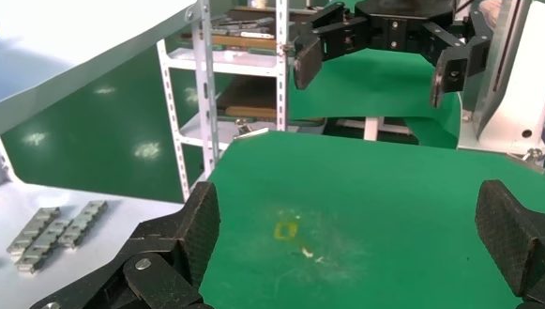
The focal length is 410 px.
Prompt: Of the point at column 252, row 293 and the point at column 361, row 176, which lies nearer to the camera?
Response: point at column 252, row 293

Prompt: Which one is less deep in the scene, the point at column 50, row 268 or the point at column 412, row 259?
Response: point at column 412, row 259

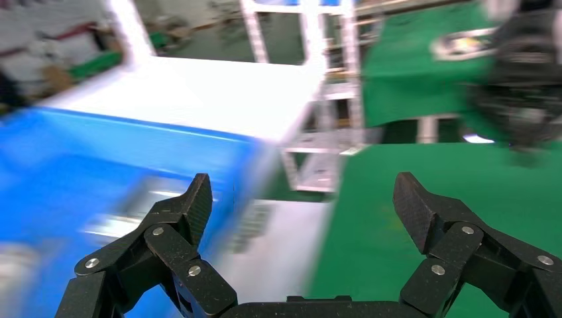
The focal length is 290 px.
Prompt: Of the point at column 323, row 262 and the point at column 284, row 267, which lies nearer to the camera?
Response: point at column 323, row 262

Prompt: Which one is less deep in the scene, the point at column 362, row 154 or the point at column 354, row 244?
Response: point at column 354, row 244

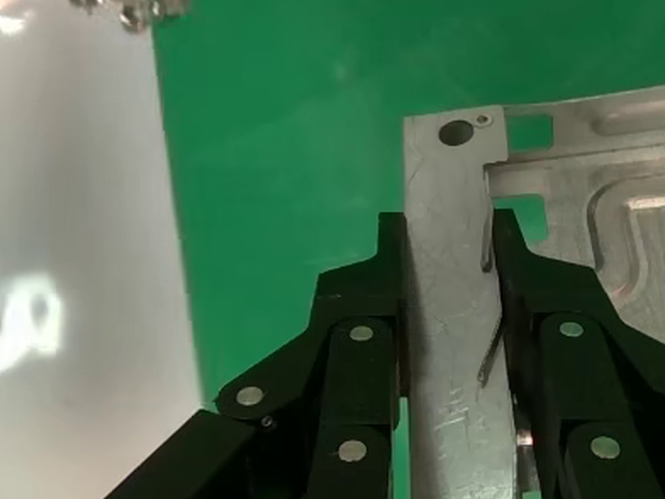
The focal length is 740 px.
Prompt: Of the point at column 526, row 17 and the point at column 255, row 87, which lies nearer to the camera?
Response: point at column 526, row 17

Prompt: Which one is less deep in the scene, the point at column 513, row 29 or the point at column 273, row 214?
Response: point at column 513, row 29

